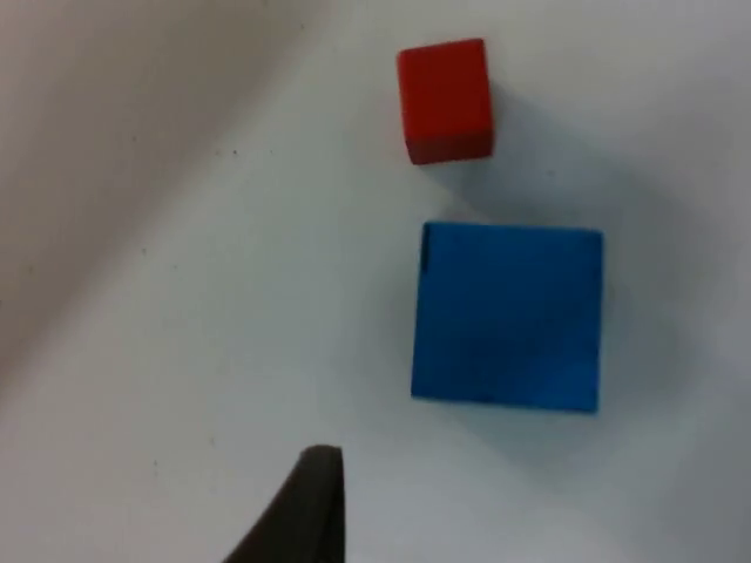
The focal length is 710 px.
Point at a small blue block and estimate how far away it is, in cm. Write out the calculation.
Position in the image: (509, 296)
Endpoints: (417, 312), (600, 321)
Apparent span = √((600 - 417)² + (321 - 312)²) = 183 px
True span ≈ 4.8 cm
Depth = focal length · true span / apparent span = 710 · 4.8 / 183 = 18.6 cm
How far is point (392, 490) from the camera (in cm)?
23.9
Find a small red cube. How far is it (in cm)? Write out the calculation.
Position in the image: (444, 85)
Endpoints: (439, 45), (452, 160)
Apparent span = √((452 - 439)² + (160 - 45)²) = 116 px
True span ≈ 3.8 cm
Depth = focal length · true span / apparent span = 710 · 3.8 / 116 = 23.3 cm
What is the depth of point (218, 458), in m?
0.246
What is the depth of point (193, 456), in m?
0.247
